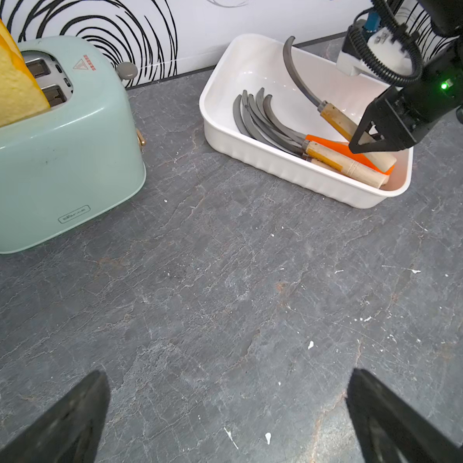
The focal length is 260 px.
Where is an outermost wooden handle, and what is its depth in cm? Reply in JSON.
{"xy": [342, 163], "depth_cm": 41.3}
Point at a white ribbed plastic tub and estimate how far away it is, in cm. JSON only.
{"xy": [249, 68], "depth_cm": 53.4}
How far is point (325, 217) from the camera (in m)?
0.44
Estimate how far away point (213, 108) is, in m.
0.46
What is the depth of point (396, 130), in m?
0.30
